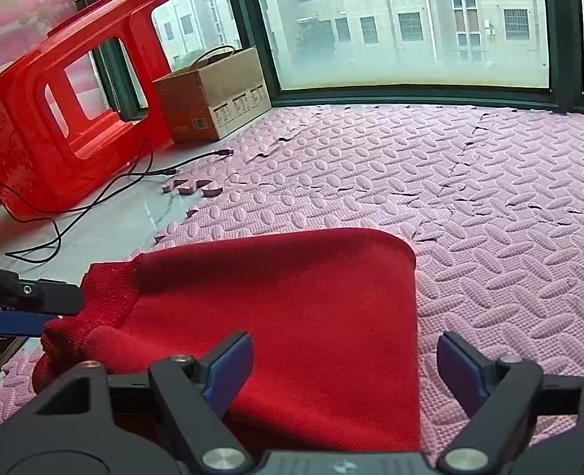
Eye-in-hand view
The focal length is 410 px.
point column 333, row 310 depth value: 0.217 metres
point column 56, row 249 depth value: 0.528 metres
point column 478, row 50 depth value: 0.574 metres
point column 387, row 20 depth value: 0.638 metres
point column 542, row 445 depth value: 0.050 metres
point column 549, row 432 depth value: 0.145 metres
